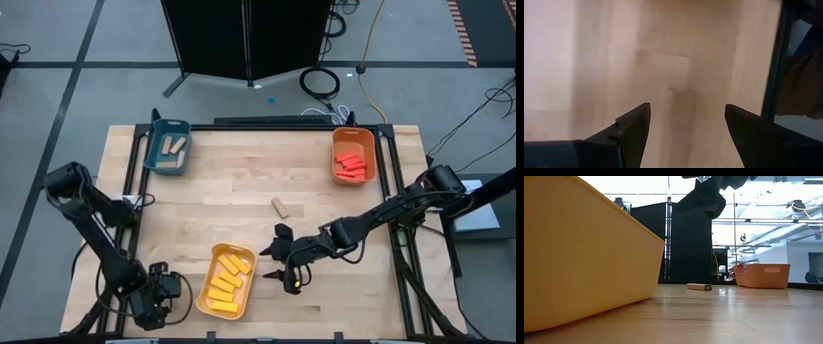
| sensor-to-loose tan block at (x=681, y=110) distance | 146 millimetres |
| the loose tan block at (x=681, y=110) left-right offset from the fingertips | left: 4 millimetres |
